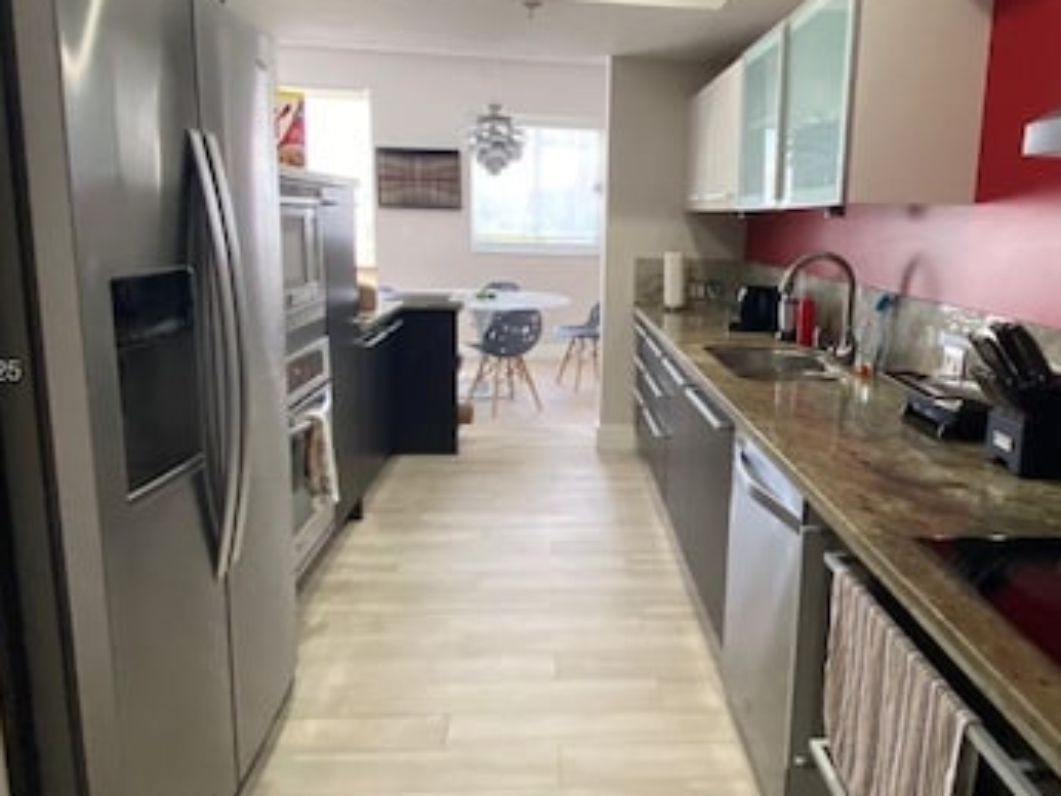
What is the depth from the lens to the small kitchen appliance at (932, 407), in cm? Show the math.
Edges: (887, 377), (986, 401)
Real span parallel to the image plane ≈ 25.4 cm
Span in the image = √((986 - 887)² + (401 - 377)²) = 102 px
Focal length ≈ 800 px
Depth = focal length · real span / span in the image = 800 · 25.4 / 102 = 199.2 cm
